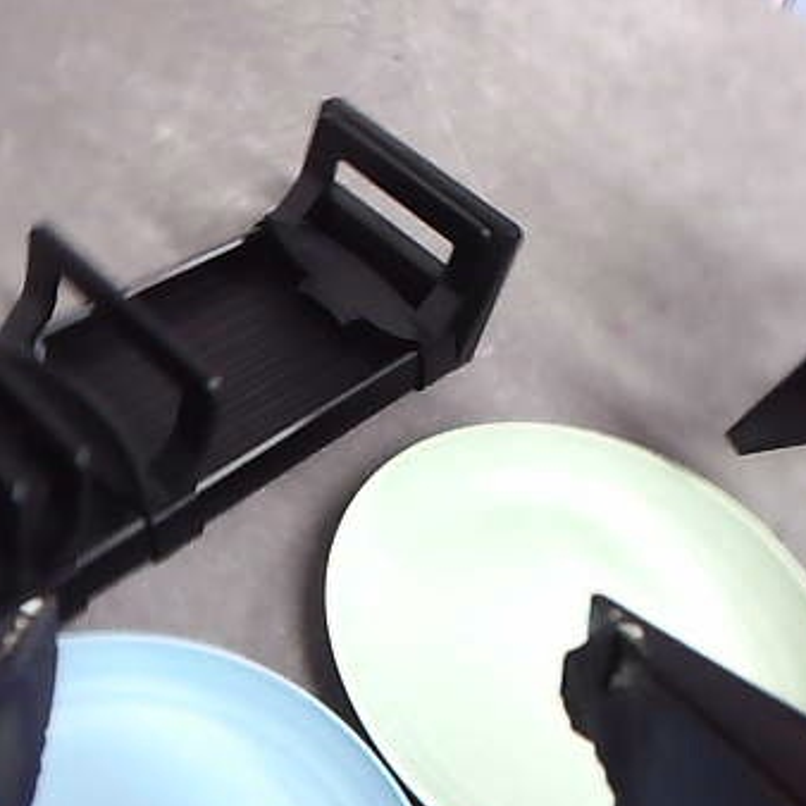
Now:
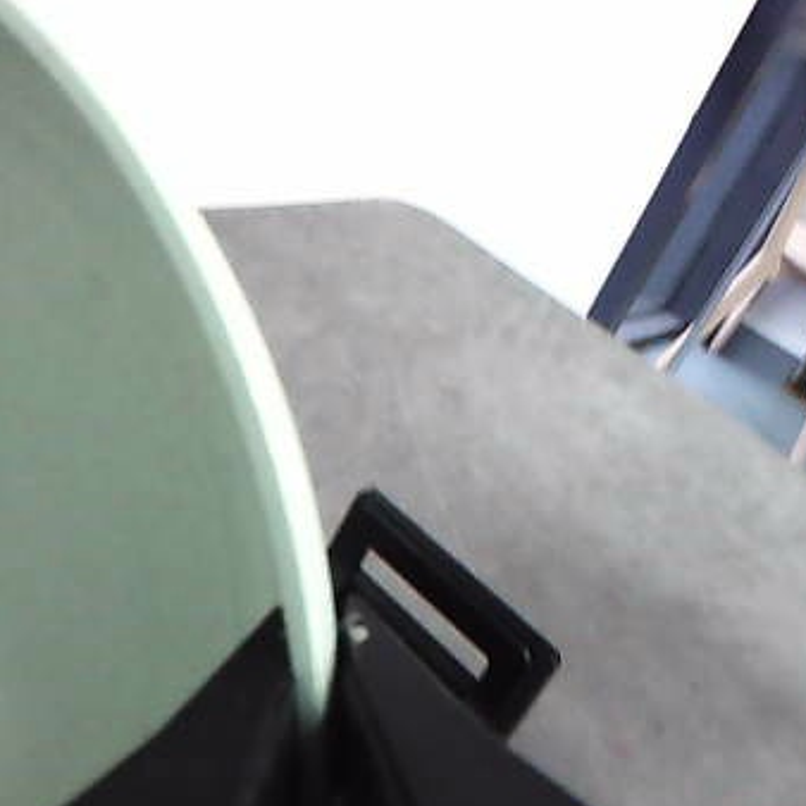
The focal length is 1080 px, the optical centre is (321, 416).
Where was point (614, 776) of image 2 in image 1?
[607, 355]
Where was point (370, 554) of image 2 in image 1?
[342, 166]
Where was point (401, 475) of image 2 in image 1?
[404, 102]
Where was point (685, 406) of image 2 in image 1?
[741, 5]
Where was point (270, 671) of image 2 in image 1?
on the gripper
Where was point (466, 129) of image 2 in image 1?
out of view
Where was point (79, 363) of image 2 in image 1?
out of view
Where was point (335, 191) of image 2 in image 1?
out of view
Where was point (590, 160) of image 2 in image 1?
out of view
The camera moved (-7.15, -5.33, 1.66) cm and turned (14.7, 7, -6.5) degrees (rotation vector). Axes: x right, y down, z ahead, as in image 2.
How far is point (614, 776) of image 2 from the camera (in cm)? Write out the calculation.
Match in image 1: (607, 355)
Lens distortion: small
Without the rotation = (607, 355) rotated by (-14.7, -7, 6.5) degrees = (463, 658)
Parallax in x = 463 - 614 = -151 px
Pixels from centre = 463 - 321 = 142 px
Depth = (focal length * move right - pixels from centre * move ahead) / parallax = (1080 * (-7.15) - 142 * 1.66) / (-151) = (-7722 - 235.72) / (-151) = -7957.72 / (-151) = 52.7 cm
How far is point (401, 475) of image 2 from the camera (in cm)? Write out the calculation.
Match in image 1: (404, 102)
Lens distortion: small
Without the rotation = (404, 102) rotated by (-14.7, -7, 6.5) degrees = (289, 391)
Parallax in x = 289 - 401 = -112 px
Pixels from centre = 289 - 321 = -32 px
Depth = (focal length * move right - pixels from centre * move ahead) / parallax = (1080 * (-7.15) - (-32) * 1.66) / (-112) = (-7722 - (-53.12)) / (-112) = -7668.88 / (-112) = 68.5 cm
